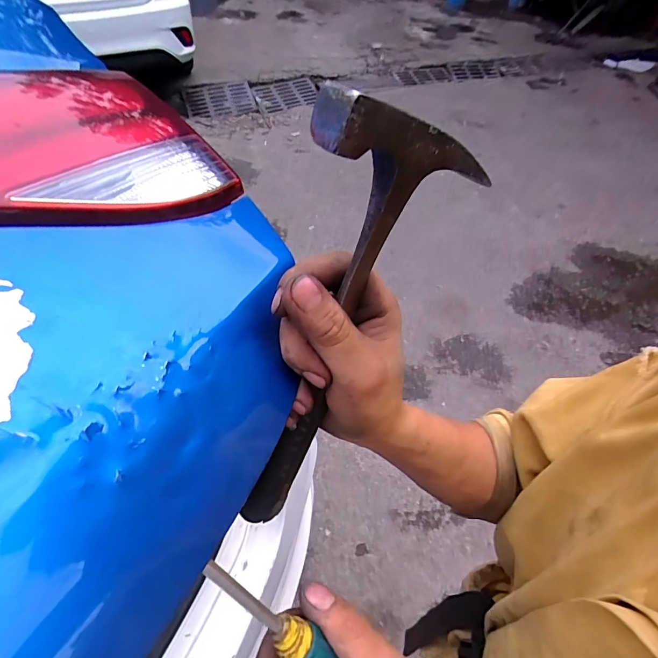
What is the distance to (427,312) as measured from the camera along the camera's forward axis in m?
2.076

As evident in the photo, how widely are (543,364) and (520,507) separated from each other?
166.8 cm

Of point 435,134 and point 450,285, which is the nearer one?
point 435,134

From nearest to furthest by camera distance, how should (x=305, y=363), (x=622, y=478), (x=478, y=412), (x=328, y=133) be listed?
(x=328, y=133) < (x=305, y=363) < (x=622, y=478) < (x=478, y=412)

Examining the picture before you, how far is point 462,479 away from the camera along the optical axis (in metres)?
0.331

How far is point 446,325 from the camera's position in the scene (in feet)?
6.554

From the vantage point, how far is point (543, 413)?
0.326 meters

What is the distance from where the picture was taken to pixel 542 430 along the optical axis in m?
0.325

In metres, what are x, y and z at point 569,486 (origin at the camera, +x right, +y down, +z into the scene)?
(0.169, 0.111, 0.287)

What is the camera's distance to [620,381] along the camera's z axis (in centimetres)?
30.4

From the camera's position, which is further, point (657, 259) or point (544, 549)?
point (657, 259)

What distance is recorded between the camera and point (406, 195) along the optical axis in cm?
19.5

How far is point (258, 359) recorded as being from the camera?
0.712 feet

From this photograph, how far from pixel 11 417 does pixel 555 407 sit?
0.343 meters

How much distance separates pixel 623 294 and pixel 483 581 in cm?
212.9

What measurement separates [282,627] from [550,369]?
1.870 meters

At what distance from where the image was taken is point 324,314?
20.5cm

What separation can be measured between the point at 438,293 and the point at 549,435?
6.276ft

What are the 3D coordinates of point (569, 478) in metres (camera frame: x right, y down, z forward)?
(0.169, 0.105, 0.287)

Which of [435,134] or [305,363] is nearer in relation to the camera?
[435,134]

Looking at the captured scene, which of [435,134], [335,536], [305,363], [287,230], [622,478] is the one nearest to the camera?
[435,134]

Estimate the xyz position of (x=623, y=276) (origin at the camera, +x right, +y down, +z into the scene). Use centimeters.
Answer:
(154.1, -27.7, 214.3)

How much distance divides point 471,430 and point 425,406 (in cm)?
140.3
